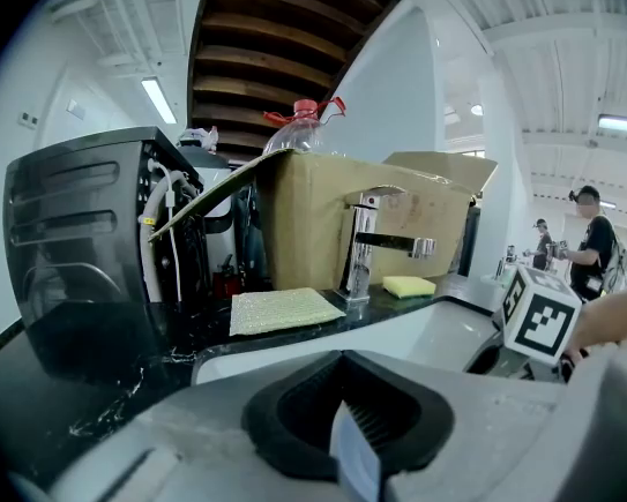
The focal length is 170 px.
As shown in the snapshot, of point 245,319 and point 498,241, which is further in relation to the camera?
point 498,241

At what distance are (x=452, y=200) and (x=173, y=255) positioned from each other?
71.1 centimetres

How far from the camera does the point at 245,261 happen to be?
1.342 meters

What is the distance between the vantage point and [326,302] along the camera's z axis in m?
0.225

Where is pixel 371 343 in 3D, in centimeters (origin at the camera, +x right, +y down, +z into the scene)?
(8.4, 13.8, 23.0)

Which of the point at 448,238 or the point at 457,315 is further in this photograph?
the point at 448,238

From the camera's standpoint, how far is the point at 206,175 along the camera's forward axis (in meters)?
0.919

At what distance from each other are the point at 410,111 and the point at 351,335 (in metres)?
1.167

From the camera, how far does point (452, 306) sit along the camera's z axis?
28.5cm

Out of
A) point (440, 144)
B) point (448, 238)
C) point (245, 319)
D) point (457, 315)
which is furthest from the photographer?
point (440, 144)

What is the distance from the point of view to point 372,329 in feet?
0.744

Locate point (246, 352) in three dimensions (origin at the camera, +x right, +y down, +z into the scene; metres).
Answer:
(-0.072, 0.104, 0.161)

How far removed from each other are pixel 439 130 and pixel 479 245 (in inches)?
37.47

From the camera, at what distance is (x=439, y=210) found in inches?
14.04

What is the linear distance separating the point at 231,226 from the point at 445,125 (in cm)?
140.9

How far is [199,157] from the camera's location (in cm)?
88.7

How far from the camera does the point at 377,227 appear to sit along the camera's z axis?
0.316 meters

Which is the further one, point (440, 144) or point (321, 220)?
point (440, 144)

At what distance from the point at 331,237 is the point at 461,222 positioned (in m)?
0.431

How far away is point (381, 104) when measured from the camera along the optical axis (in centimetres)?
94.3

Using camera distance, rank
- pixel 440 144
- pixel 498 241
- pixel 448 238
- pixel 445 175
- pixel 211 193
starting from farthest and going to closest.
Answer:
pixel 498 241, pixel 440 144, pixel 445 175, pixel 448 238, pixel 211 193

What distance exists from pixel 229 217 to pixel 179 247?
70.8 centimetres

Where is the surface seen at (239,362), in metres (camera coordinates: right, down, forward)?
(-0.082, 0.117, 0.161)
